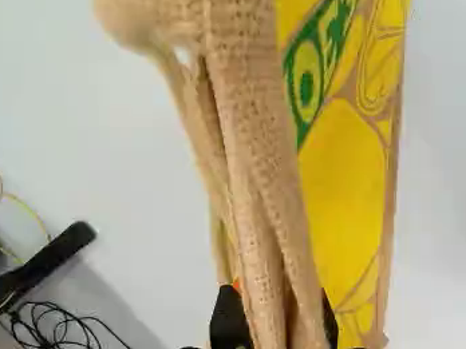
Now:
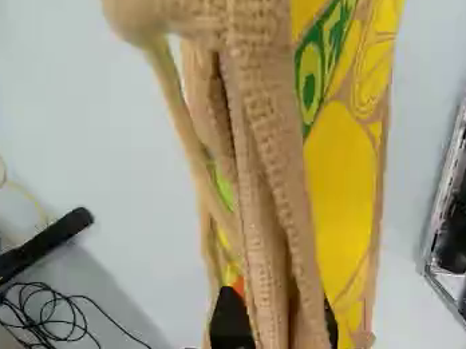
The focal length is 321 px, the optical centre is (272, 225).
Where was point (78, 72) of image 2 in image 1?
[61, 62]
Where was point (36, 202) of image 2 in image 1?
[37, 216]
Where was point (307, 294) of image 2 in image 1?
moved
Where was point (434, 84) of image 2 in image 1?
out of view
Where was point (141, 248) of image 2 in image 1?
[149, 267]
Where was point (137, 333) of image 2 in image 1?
out of view
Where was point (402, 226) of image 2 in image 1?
out of view
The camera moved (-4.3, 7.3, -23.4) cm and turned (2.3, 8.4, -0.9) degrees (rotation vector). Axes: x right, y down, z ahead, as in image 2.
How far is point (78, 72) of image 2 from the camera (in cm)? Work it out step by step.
Match in image 1: (61, 62)
Lens distortion: small
Corrected for the turn = (61, 62) rotated by (-2.3, -8.4, 0.9) degrees = (-6, 56)
Disparity in x = -6 − 78 = -84 px
Pixels from centre = -6 − 272 = -278 px
Depth = (focal length × move right − pixels from centre × move ahead) / disparity = (321 × (-4.3) − (-278) × (-23.4)) / (-84) = (-1380.3 − 6505.2) / (-84) = -7885.5 / (-84) = 93.9 cm
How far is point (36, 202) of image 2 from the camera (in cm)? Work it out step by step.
Match in image 1: (37, 216)
Lens distortion: small
Corrected for the turn = (37, 216) rotated by (-2.3, -8.4, 0.9) degrees = (-44, 224)
Disparity in x = -44 − 36 = -80 px
Pixels from centre = -44 − 272 = -316 px
Depth = (focal length × move right − pixels from centre × move ahead) / disparity = (321 × (-4.3) − (-316) × (-23.4)) / (-80) = (-1380.3 − 7394.4) / (-80) = -8774.7 / (-80) = 109.7 cm
